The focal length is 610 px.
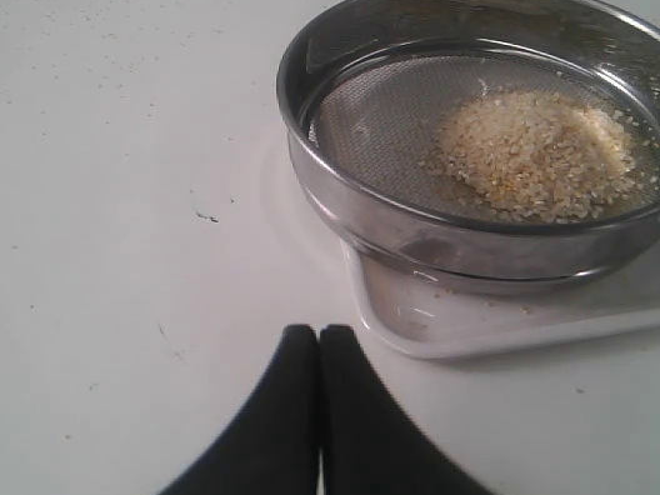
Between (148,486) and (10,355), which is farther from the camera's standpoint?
(10,355)

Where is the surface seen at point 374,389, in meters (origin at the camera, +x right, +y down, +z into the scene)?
(0.007, 0.021, 0.093)

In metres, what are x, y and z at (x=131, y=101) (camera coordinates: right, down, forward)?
(-0.130, -0.096, 0.396)

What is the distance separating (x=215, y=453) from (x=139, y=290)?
0.230m

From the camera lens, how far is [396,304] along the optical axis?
11.04 inches

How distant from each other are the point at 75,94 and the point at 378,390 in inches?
14.92

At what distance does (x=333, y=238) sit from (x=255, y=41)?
20.0cm

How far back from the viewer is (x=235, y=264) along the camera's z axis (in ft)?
0.988

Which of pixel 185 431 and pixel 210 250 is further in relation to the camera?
pixel 210 250

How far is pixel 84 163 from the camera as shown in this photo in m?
0.357

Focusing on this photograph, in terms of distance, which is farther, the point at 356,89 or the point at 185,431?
the point at 356,89

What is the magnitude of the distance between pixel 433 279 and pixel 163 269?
5.12 inches

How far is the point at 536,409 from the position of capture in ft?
0.810

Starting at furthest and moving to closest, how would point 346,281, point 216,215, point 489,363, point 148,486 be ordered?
point 216,215 → point 346,281 → point 489,363 → point 148,486

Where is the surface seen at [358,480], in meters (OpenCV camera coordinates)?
(0.003, 0.026, 0.071)

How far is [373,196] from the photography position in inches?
9.87

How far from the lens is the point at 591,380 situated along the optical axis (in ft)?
0.833

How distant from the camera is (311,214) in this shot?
1.058ft

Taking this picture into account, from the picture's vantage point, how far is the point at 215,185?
33.9cm

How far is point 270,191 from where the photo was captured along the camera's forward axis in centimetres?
33.4

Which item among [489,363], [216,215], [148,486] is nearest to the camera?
[148,486]

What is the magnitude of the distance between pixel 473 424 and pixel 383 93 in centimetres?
20.8
